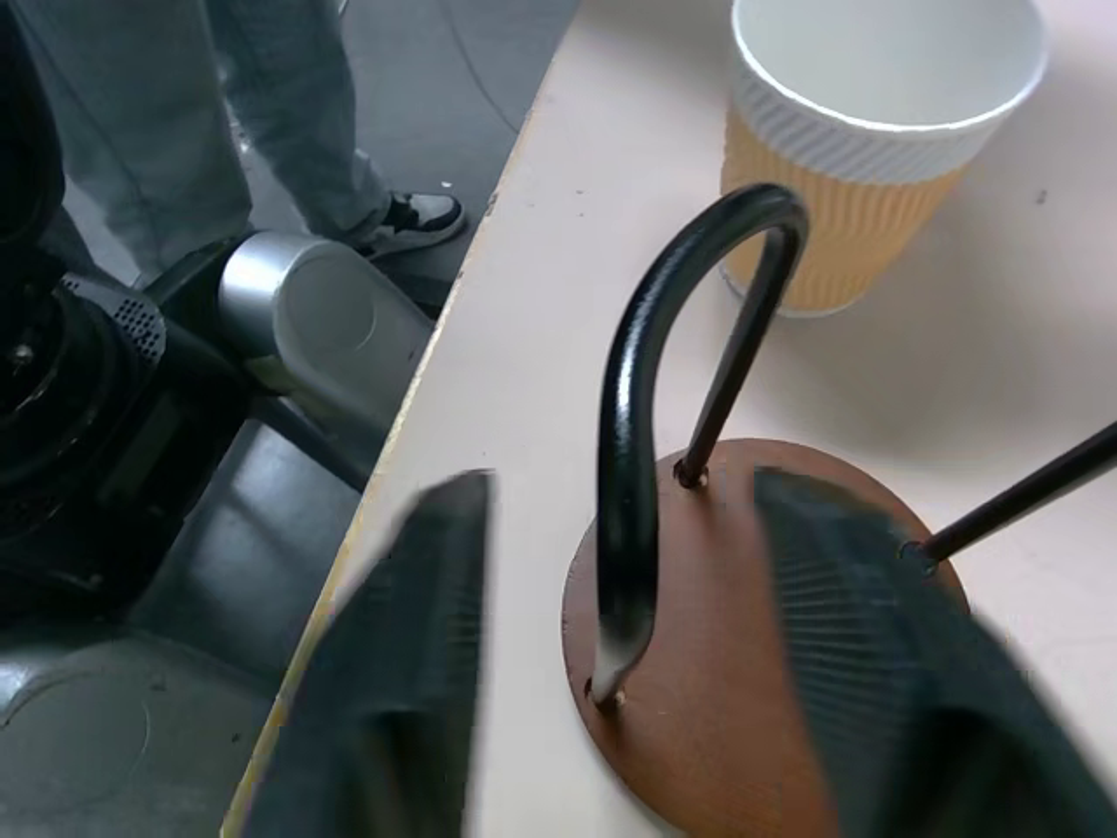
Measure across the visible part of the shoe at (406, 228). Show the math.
Physical size ≈ 9.4 cm
Opposite edges: (399, 193), (410, 248)
Size in pixels = √((410 − 399)² + (248 − 193)²) = 56 px
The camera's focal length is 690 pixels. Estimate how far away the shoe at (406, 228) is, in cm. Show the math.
Distance from the camera = focal length × physical size / size in pixels = 690 × 9.4 / 56 = 115.8 cm
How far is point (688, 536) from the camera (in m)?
0.188
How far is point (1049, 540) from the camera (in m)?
0.192
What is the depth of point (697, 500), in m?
0.192
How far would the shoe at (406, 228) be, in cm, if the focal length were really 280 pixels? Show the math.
Distance from the camera = focal length × physical size / size in pixels = 280 × 9.4 / 56 = 47.0 cm
